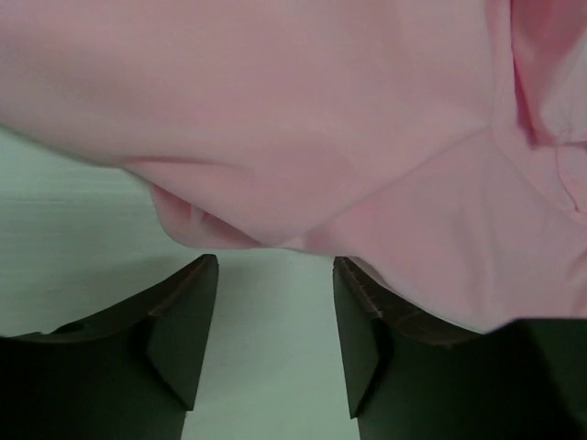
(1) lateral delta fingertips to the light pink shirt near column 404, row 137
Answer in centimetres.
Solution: Approximately 8.0 centimetres right.
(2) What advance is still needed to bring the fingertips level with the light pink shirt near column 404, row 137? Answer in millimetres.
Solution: Close to 105 millimetres.
